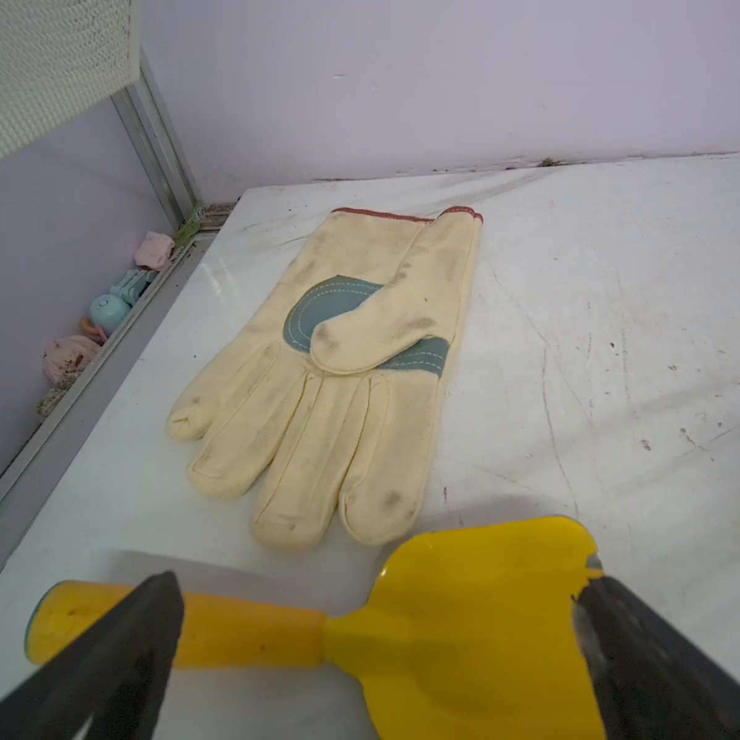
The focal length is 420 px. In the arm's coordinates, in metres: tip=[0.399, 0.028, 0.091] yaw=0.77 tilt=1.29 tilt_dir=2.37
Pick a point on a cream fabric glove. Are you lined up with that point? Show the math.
Cream fabric glove: at (341, 385)
Going straight down, the gripper lands at: (409, 678)
Gap right in the image ≈ -0.029 m
Gap up in the image ≈ 0.120 m
Image right, in the arm's axes = (cos(yaw), sin(yaw)) = (cos(0.77), sin(0.77)) = (0.718, 0.696)
Image up, in the arm's axes = (-sin(yaw), cos(yaw)) = (-0.696, 0.718)
Move = gap right × image right + gap up × image up = -0.029 × (0.718, 0.696) + 0.120 × (-0.696, 0.718) = (-0.104, 0.066) m
New position = tip + move = (0.399, 0.028) + (-0.104, 0.066) = (0.295, 0.094) m
Distance to move = √((-0.104)² + 0.066²) = 0.123 m
Lined up (within 0.02 m)? 0.123 ≥ 0.02, so no
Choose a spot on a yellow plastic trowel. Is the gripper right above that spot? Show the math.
Yellow plastic trowel: at (444, 615)
Going straight down, the gripper lands at: (409, 678)
Gap right in the image ≈ 0.014 m
Gap up in the image ≈ 0.017 m
Image right, in the arm's axes = (cos(yaw), sin(yaw)) = (cos(0.77), sin(0.77)) = (0.718, 0.696)
Image up, in the arm's axes = (-sin(yaw), cos(yaw)) = (-0.696, 0.718)
Move = gap right × image right + gap up × image up = 0.014 × (0.718, 0.696) + 0.017 × (-0.696, 0.718) = (-0.002, 0.022) m
New position = tip + move = (0.399, 0.028) + (-0.002, 0.022) = (0.397, 0.050) m
Distance to move = √((-0.002)² + 0.022²) = 0.022 m
Lined up (within 0.02 m)? 0.022 ≥ 0.02, so no
